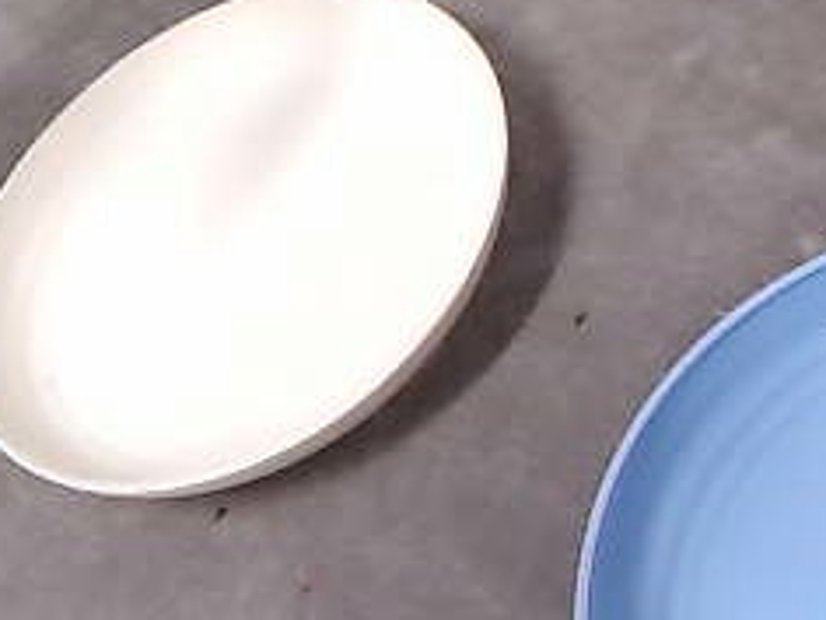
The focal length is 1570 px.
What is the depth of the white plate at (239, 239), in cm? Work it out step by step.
Real size ~ 19.5 cm
Edge pixels: (17, 462), (458, 21)
Size in the image = sqrt((458 - 17)**2 + (462 - 21)**2) = 624 px
Distance from the camera = focal length * real size / size in the image = 1570 * 19.5 / 624 = 49.1 cm
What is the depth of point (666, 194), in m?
0.461
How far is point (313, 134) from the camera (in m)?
0.536
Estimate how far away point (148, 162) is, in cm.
55.7
